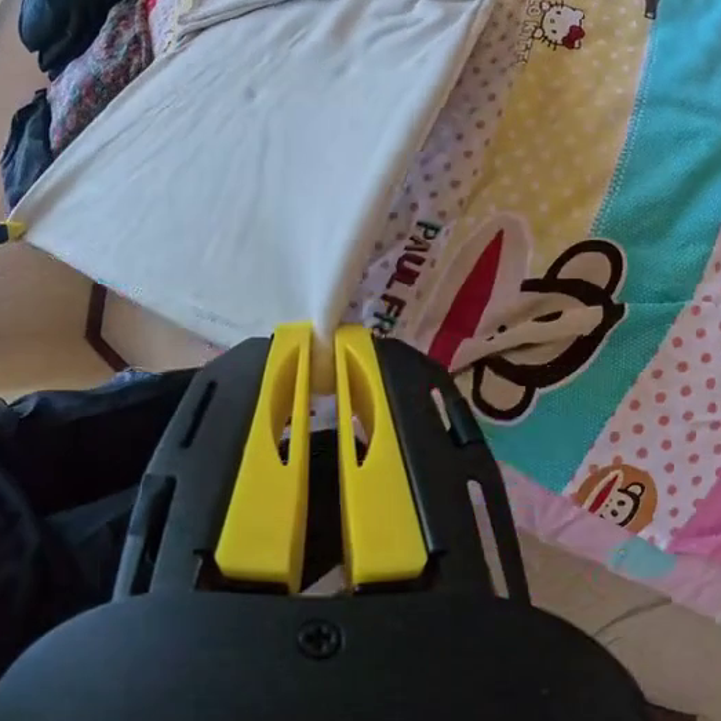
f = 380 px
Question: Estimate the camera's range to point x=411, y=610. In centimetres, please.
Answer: 5.0 cm

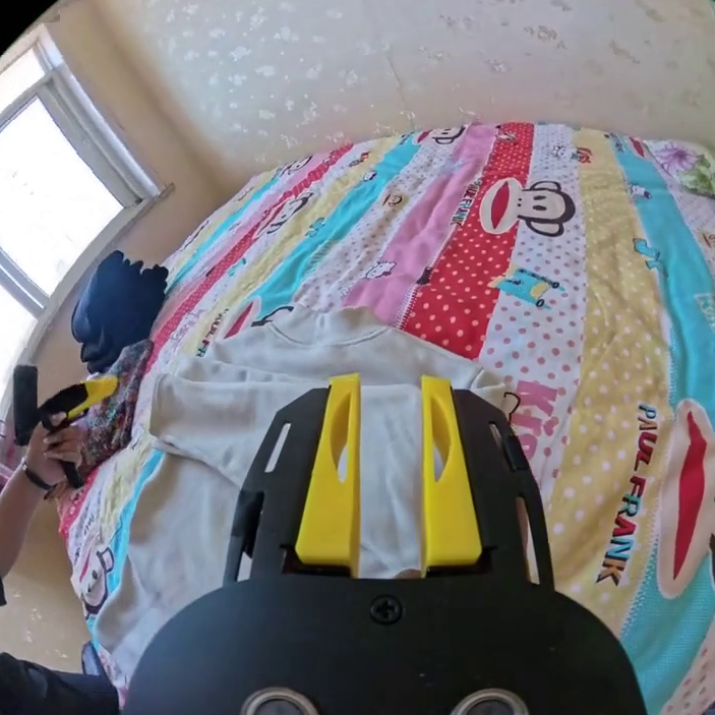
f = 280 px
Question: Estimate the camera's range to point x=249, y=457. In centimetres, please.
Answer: 30.3 cm

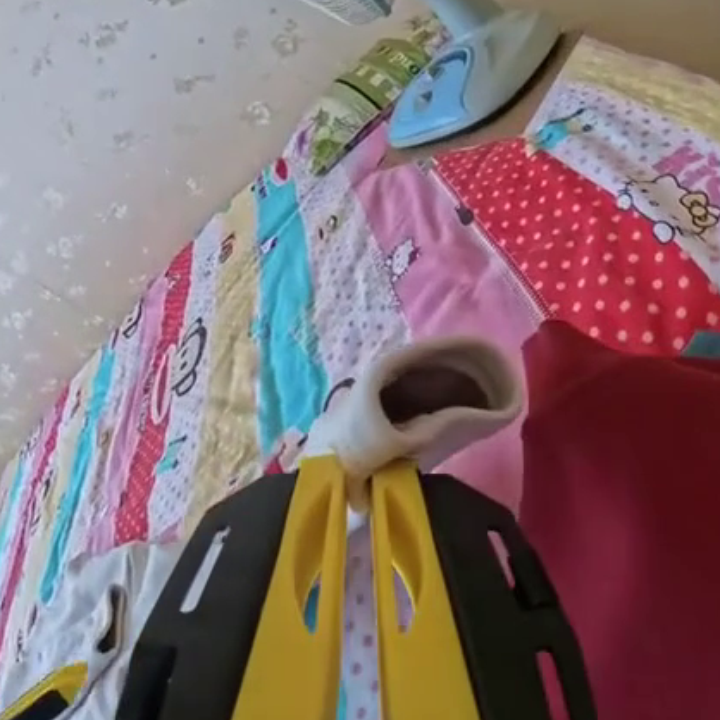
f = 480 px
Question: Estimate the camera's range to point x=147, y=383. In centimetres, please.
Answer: 91.6 cm

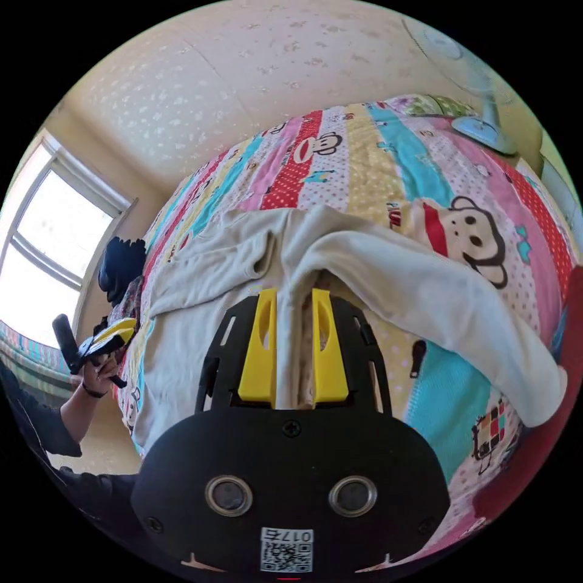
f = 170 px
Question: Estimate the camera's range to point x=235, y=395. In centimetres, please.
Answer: 6.0 cm

